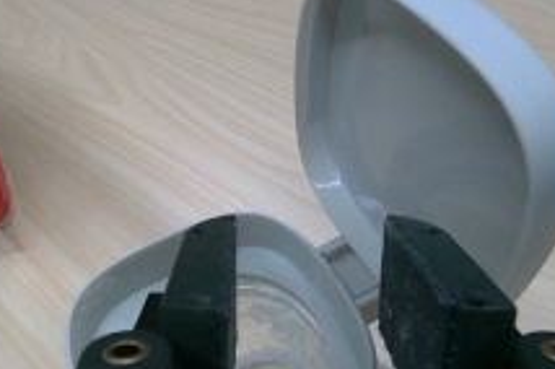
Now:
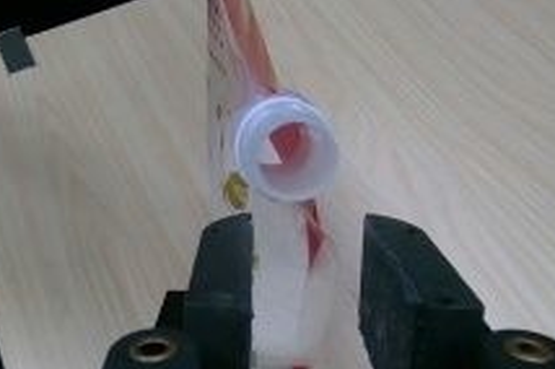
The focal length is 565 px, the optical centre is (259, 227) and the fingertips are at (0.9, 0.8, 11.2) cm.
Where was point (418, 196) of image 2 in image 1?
[105, 76]
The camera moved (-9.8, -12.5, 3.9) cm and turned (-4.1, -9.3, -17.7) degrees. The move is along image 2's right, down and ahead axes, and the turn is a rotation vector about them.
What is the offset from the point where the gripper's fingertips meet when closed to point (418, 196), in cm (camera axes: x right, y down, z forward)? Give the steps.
Same point in image 1: (105, 76)
Lens distortion: small
Corrected for the turn = (105, 76) rotated by (4.1, 9.3, 17.7) degrees = (255, 10)
Disparity in y = 10 − 196 = -186 px
Pixels from centre = 10 − 227 = -217 px
Depth = (focal length × move down − pixels from centre × move ahead) ÷ disparity = (565 × (-12.5) − (-217) × 3.9) ÷ (-186) = (-7062.5 − (-846.3)) ÷ (-186) = -6216.2 ÷ (-186) = 33.4 cm
Right of the camera = (x − centre x) × depth ÷ focal length = (418 − 259) × 33.4 ÷ 565 = 9.4 cm
Down from the camera = (y − centre y) × depth ÷ focal length = (196 − 227) × 33.4 ÷ 565 = -1.8 cm
Offset = (right, down, depth) − fingertips = (9.4, -1.8, 33.4) − (0.9, 0.8, 11.2) = (8.5, -2.6, 22.2) cm
If I closed now, would that point be between the fingertips? no
